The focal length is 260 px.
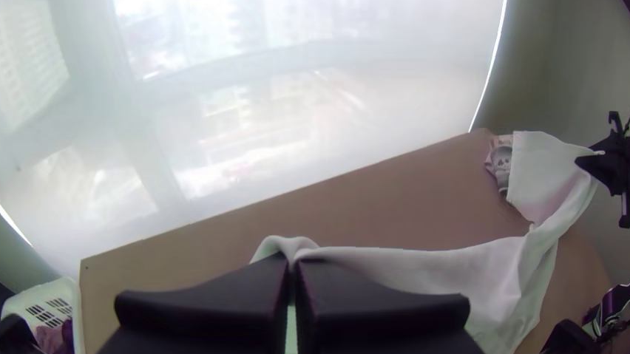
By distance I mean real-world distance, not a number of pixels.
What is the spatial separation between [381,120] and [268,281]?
807 millimetres

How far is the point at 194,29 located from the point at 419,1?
0.589m

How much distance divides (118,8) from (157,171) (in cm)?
42.7

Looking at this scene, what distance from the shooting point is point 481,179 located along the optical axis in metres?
0.551

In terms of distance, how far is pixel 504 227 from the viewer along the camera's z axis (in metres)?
0.449

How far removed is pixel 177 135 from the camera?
21.45 inches

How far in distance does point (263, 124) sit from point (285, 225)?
300 millimetres

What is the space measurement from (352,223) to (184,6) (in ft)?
1.734

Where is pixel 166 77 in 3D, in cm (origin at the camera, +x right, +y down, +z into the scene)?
(-30.5, -21.6, 44.2)

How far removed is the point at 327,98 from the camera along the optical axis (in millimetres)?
668

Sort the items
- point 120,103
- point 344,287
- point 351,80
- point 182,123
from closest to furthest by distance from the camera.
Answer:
point 344,287, point 120,103, point 182,123, point 351,80

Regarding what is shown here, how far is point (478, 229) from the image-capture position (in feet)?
1.465

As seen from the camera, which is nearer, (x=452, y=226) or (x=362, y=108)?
(x=452, y=226)

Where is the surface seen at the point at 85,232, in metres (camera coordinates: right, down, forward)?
(-0.719, 0.167, 0.546)

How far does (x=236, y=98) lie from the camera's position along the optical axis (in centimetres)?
55.7

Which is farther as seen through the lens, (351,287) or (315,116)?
(315,116)

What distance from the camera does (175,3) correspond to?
13.74 inches

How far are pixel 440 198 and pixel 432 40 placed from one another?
0.512 metres

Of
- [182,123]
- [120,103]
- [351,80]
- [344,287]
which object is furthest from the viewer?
[351,80]

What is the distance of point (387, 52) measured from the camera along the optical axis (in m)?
0.635

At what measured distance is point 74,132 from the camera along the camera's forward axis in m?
0.382

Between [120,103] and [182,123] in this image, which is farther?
[182,123]

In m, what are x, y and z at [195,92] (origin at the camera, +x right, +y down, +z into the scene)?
(-0.259, -0.192, 0.498)
